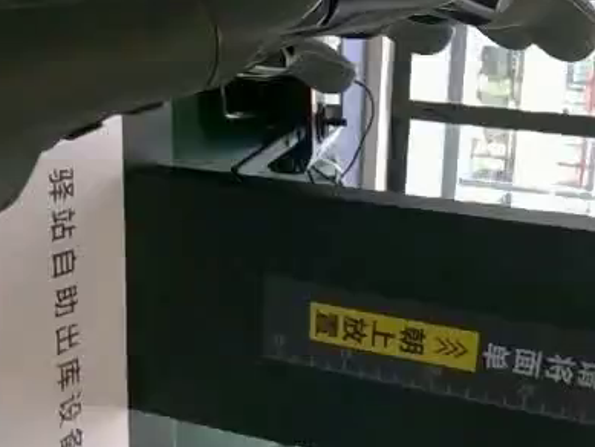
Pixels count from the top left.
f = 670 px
Operator: how far is the spot at pixel (172, 334) from the spot at pixel (533, 68) in real life
Reply in plain English.
Robot: Just about 263.9 centimeters.
Operator: What's the depth to the spot at pixel (533, 68)? Reply in plain English.
Robot: Somewhere near 268.8 centimeters.
Operator: distance camera the spot at pixel (172, 334)
Reply in plain English.
Robot: Roughly 38.6 centimeters from the viewpoint.
Operator: What depth would a depth sensor at the camera report for the spot at pixel (517, 138)? Reply in plain English.
Robot: Somewhere near 277.4 centimeters.
Operator: Tell me the distance from the camera to the spot at pixel (216, 153). Reply in plain English.
Robot: About 48.8 centimeters from the camera.
Operator: How far is the spot at pixel (216, 153) to the spot at pixel (525, 322)? Reply in plain English.
Robot: approx 26.8 centimeters
